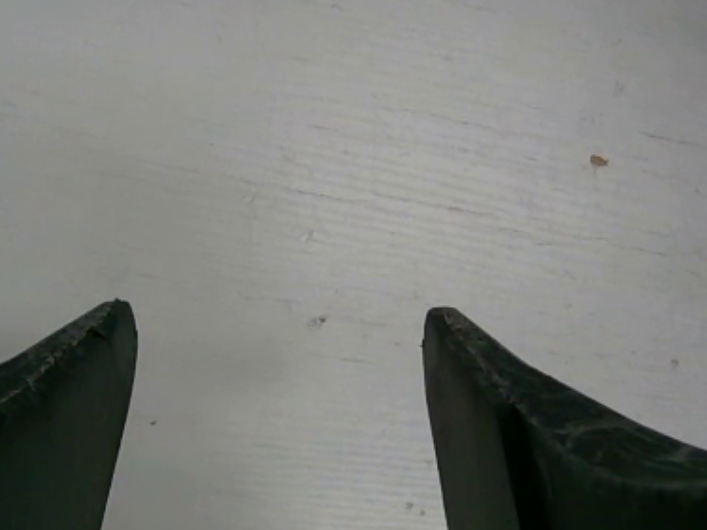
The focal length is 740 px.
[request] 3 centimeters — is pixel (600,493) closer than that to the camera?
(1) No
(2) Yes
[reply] (1)
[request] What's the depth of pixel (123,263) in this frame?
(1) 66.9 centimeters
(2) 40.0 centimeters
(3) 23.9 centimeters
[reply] (3)
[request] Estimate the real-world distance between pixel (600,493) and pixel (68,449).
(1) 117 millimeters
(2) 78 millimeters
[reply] (2)
